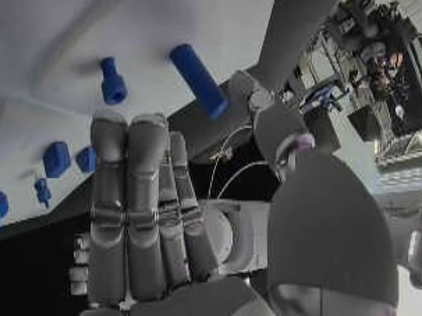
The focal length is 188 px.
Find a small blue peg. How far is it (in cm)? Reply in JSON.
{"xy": [111, 81], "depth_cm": 8.4}
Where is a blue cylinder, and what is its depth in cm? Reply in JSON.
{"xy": [197, 78], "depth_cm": 11.3}
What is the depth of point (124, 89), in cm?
9.1
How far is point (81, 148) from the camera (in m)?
0.15
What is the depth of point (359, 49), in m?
1.77
